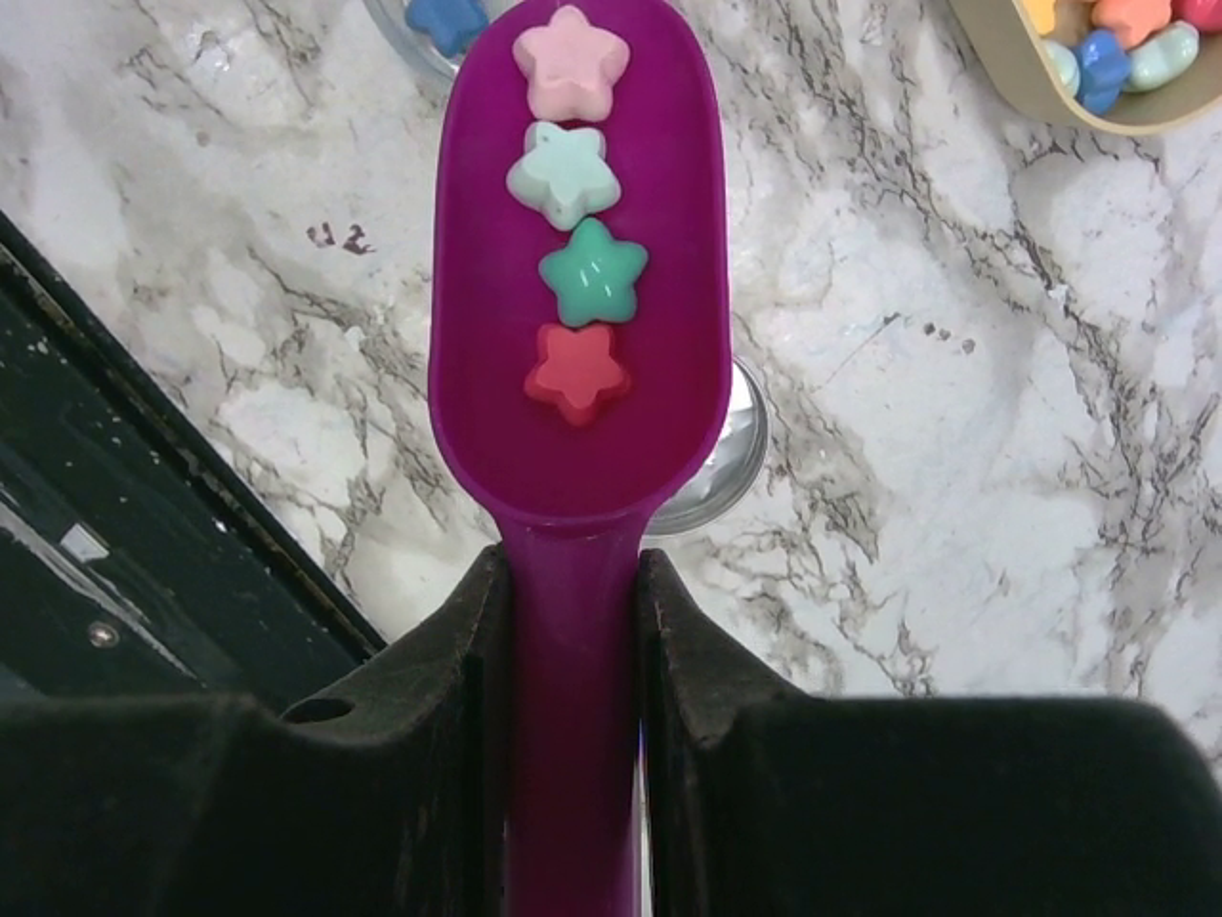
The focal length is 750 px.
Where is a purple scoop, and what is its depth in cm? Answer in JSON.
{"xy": [569, 495], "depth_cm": 13.5}
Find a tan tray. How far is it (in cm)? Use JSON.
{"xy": [999, 29], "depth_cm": 21.4}
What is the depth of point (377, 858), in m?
0.060
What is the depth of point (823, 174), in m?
0.257
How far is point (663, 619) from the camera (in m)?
0.102
